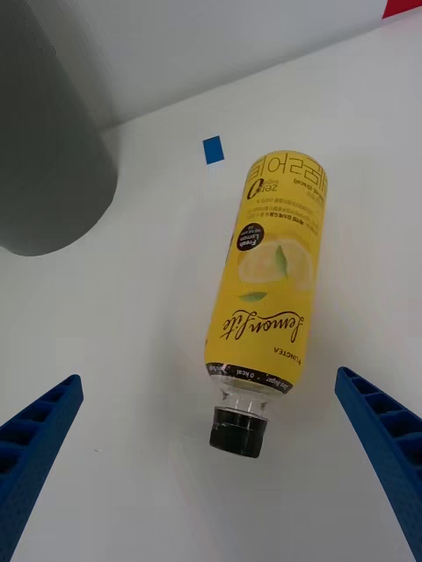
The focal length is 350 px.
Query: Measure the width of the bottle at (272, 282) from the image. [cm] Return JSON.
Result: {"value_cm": 6.0}
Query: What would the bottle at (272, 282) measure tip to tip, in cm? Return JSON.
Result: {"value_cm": 20.4}
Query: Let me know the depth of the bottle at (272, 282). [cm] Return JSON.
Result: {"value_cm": 20.8}
